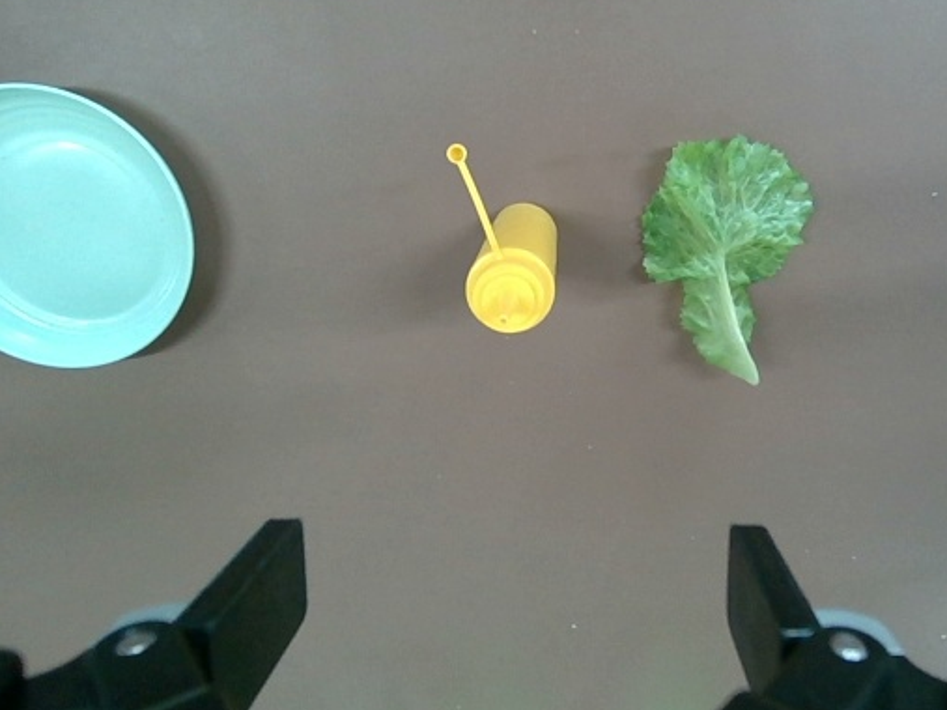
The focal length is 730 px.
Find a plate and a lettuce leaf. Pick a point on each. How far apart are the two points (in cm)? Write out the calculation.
Plate: at (77, 210), depth ≈ 50.7 cm
Lettuce leaf: at (729, 208), depth ≈ 49.9 cm
Gap across the image ≈ 45.8 cm
Depth gap = 50.7 - 49.9 = 0.8 cm
Total distance = √(gap across the image² + depth gap²) = √(45.8² + 0.8²) = 45.8 cm
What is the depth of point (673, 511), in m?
0.582
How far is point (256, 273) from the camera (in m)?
0.527
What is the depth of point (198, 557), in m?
0.591
